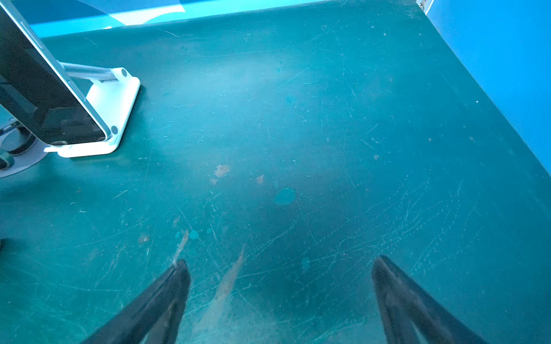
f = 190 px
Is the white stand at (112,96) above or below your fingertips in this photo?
The white stand at (112,96) appears above the fingertips in the photo.
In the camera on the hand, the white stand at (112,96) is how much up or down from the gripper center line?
That's 4.3 centimeters up, gripper frame.
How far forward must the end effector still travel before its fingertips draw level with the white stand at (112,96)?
18.7 centimeters.
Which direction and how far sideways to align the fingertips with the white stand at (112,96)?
It's 20.2 centimeters left.
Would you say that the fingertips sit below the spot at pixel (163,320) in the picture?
No.
